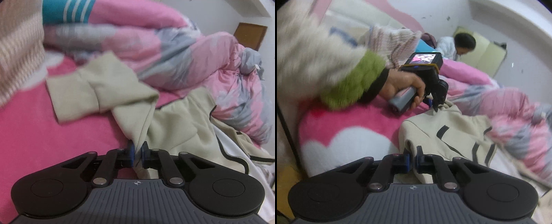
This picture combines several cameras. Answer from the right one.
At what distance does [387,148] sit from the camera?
0.574 ft

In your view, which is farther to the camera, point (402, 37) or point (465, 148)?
point (402, 37)

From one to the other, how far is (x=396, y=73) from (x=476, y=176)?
24.2 cm

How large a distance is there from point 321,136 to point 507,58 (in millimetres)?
2859

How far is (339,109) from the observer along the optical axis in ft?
0.60

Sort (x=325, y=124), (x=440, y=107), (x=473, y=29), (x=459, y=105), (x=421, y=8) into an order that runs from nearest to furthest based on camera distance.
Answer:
(x=325, y=124), (x=440, y=107), (x=459, y=105), (x=421, y=8), (x=473, y=29)

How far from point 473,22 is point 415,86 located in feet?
9.72

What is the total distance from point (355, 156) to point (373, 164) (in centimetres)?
6.5

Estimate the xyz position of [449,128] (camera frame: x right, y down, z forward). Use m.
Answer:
(0.095, 0.025, 0.342)

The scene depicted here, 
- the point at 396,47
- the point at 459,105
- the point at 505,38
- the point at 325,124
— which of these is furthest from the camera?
the point at 505,38

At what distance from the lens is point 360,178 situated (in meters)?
0.07

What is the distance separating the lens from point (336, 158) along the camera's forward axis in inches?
4.84

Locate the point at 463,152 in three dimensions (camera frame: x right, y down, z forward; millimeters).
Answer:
(112, 77, 272)

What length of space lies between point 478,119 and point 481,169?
0.48 meters

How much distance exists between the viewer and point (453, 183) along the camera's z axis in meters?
0.06

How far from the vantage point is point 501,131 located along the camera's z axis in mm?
478

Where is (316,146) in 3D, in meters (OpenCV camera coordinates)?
(-0.118, 0.033, 0.121)

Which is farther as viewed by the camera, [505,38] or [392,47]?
[505,38]

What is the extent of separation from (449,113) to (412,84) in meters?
0.18

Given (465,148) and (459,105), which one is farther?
(459,105)

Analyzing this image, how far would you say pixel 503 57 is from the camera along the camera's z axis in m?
1.61

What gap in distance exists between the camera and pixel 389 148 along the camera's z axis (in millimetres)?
176

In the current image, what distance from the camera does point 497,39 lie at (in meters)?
1.85
